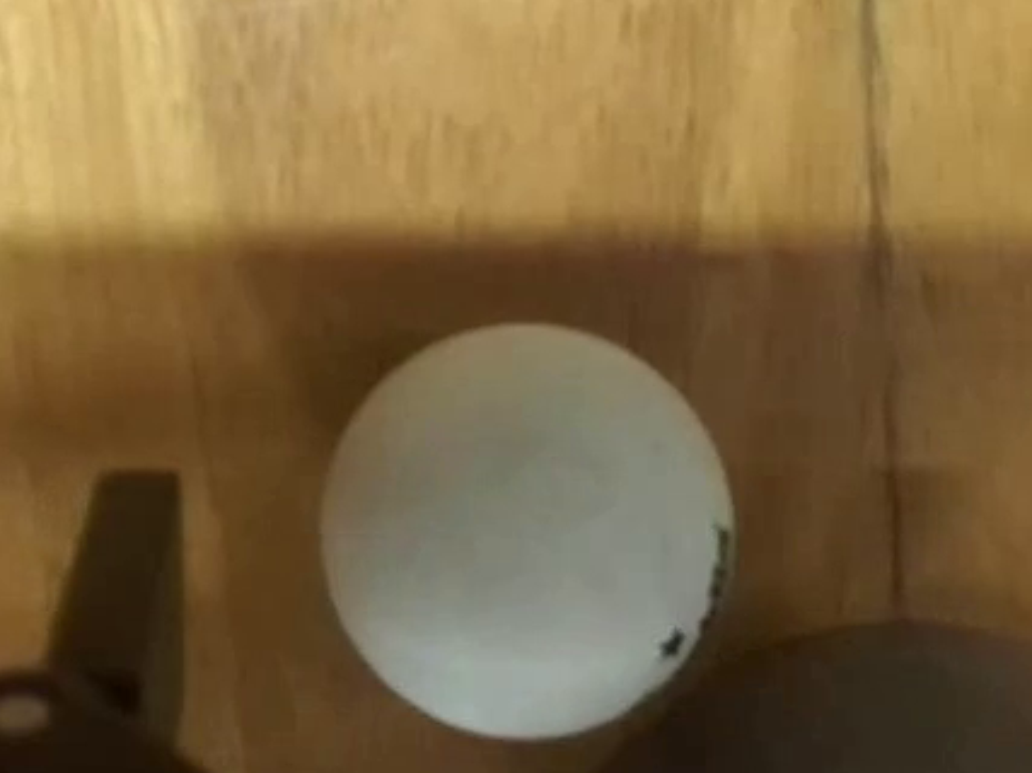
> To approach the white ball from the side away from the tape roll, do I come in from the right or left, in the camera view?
left
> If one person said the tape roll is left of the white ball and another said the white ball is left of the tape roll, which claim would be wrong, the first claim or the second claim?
the first claim
